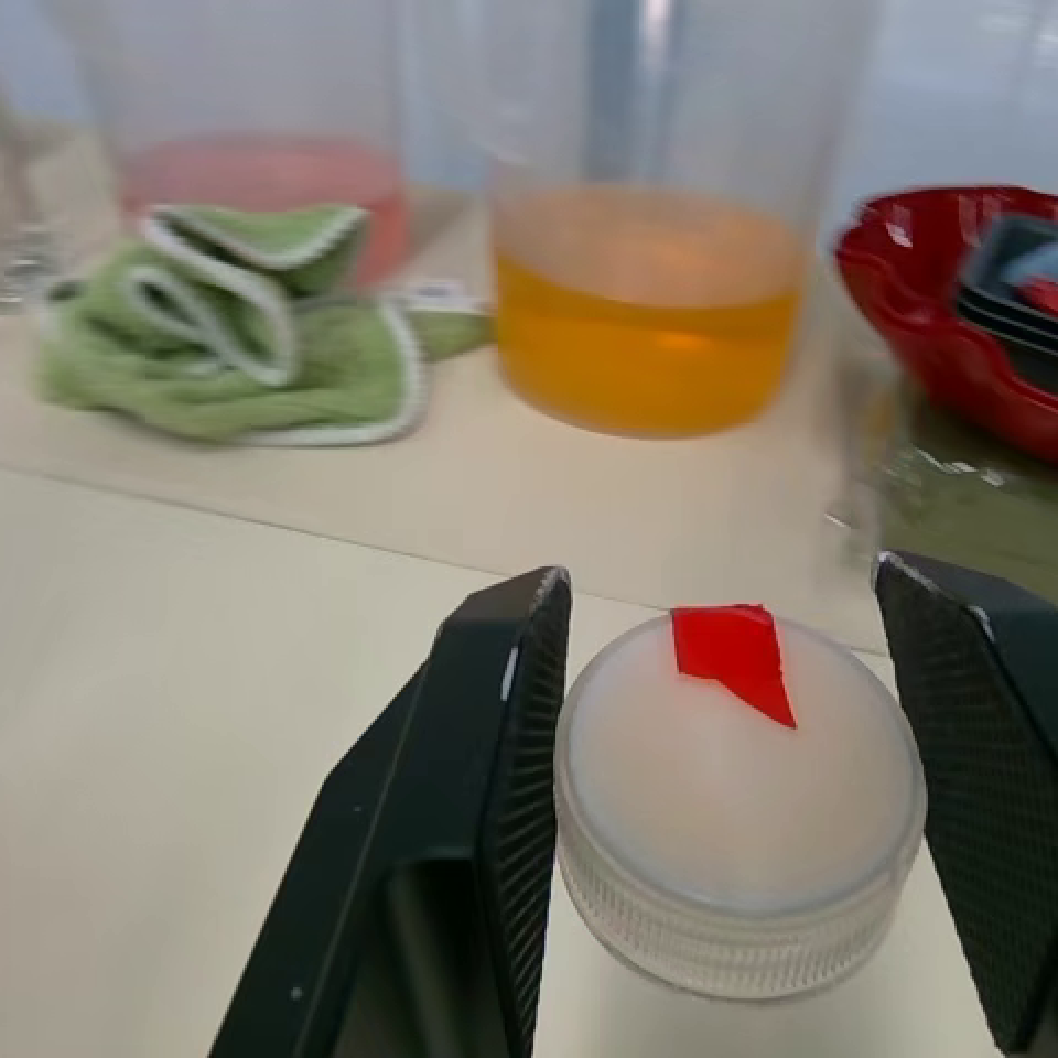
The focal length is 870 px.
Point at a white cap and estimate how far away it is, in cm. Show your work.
Position in the image: (739, 801)
Edge pixels: (741, 607), (741, 999)
Span in the image = 999 - 607 = 392 px
Actual span ≈ 3.6 cm
Depth = focal length × actual span / span in the image = 870 × 3.6 / 392 = 8.0 cm
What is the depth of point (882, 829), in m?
0.07
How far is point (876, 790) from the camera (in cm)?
7.6
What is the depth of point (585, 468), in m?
0.41
